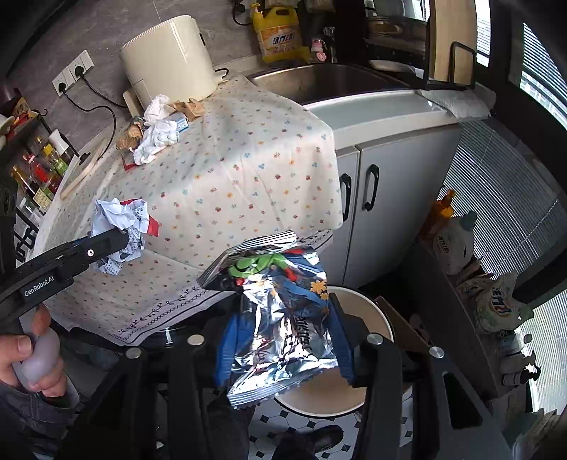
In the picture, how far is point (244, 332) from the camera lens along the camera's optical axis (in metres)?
0.102

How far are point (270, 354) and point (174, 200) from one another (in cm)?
22.4

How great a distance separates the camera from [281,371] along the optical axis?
0.316 feet

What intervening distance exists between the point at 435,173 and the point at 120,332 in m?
0.893

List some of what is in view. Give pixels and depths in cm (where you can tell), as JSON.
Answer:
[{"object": "yellow detergent bottle", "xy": [278, 35]}, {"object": "steel sink", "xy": [330, 80], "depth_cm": 50.2}, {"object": "cream appliance", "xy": [170, 60]}, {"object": "bin", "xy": [369, 318]}, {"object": "silver foil snack bag", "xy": [280, 318], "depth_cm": 11.1}]

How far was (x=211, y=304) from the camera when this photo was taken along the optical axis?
1.592ft

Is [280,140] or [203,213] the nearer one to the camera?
[280,140]

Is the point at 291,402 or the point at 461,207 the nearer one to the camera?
the point at 291,402

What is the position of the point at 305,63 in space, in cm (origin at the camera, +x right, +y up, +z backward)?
(6.7, 54.2, -49.0)

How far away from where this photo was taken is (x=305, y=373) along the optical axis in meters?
0.099

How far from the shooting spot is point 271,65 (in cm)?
50.1

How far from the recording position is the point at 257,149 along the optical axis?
248 millimetres

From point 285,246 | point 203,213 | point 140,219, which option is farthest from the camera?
point 203,213

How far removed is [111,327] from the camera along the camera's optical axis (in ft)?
1.220

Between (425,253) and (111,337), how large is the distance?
1.066m

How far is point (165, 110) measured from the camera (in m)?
0.344

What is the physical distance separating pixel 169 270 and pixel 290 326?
0.961 ft

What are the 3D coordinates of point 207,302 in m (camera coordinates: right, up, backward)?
(-0.177, -0.140, -0.474)
